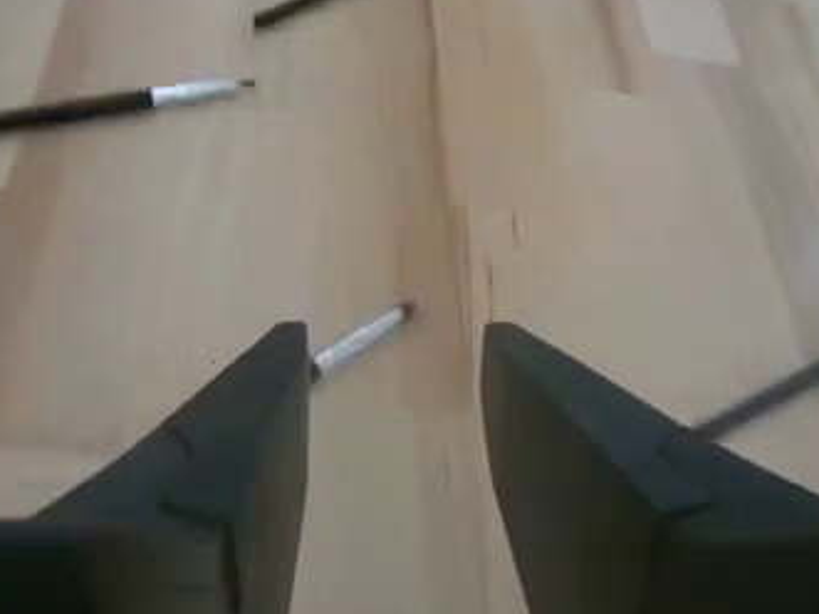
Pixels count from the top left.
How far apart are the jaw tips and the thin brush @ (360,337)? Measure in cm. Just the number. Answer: 12.1
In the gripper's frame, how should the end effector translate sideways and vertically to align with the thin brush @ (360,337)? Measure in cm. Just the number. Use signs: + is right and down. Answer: (-0.2, 5.6)
